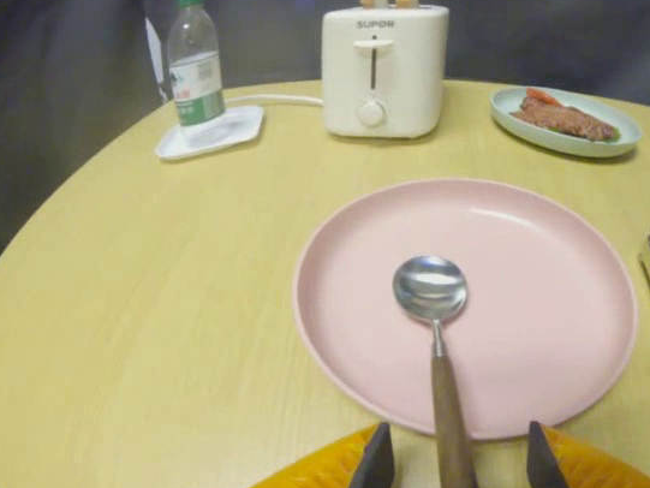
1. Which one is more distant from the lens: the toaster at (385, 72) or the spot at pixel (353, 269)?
The toaster at (385, 72)
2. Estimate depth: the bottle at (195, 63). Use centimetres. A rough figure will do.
40 cm
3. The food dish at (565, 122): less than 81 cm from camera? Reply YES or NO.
YES
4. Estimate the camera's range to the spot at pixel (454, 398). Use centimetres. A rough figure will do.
15 cm
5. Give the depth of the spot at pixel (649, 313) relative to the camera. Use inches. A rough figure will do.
8 in
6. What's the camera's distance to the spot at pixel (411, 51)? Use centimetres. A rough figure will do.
33 cm
